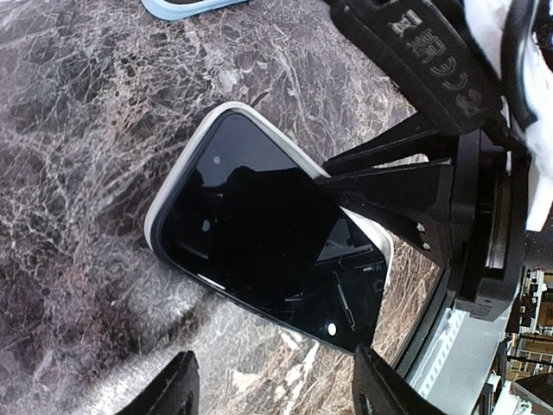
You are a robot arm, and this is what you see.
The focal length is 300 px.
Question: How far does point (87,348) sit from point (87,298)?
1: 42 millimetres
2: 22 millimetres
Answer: 2

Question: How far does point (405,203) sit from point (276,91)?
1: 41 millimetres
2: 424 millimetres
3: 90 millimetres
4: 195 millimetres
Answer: 3

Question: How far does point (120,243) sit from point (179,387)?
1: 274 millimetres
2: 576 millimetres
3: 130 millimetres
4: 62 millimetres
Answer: 4

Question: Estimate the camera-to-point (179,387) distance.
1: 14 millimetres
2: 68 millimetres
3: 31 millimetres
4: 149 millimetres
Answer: 2

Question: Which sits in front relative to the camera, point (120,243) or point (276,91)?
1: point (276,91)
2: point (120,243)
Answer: 2

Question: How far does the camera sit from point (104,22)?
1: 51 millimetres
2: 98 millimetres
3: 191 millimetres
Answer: 2

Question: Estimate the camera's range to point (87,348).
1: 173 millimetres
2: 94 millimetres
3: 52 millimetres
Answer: 2

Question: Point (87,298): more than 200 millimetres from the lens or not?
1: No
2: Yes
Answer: 1

